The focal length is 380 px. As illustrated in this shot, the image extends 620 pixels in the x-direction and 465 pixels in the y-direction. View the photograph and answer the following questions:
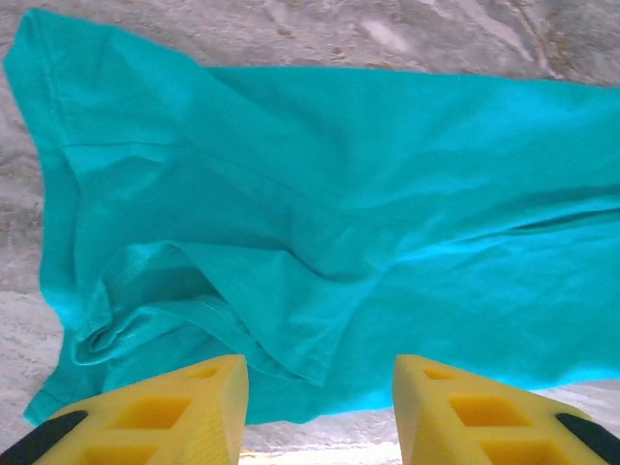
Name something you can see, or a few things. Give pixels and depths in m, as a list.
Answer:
- teal t-shirt (368,212): 0.194 m
- marbled tabletop (291,20): 0.231 m

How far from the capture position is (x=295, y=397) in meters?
0.20

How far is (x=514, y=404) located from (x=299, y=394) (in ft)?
0.49

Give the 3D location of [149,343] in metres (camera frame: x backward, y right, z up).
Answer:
(-0.186, -0.081, -0.054)

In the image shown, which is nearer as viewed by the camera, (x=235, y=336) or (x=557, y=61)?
(x=235, y=336)

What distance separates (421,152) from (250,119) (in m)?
0.10

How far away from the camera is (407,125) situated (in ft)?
0.73

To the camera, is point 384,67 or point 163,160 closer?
point 163,160

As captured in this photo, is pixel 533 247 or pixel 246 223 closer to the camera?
pixel 246 223

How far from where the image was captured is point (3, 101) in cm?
20.8

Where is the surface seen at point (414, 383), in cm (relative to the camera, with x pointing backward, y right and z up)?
(-7.5, 2.0, -3.0)

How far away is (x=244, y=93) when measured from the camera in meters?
0.21

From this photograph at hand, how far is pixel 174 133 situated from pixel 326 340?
130 millimetres

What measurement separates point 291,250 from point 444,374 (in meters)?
0.12

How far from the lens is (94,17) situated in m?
0.22

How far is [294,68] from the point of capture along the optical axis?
0.22 m

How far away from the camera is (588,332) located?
0.780ft

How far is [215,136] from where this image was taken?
0.639 ft
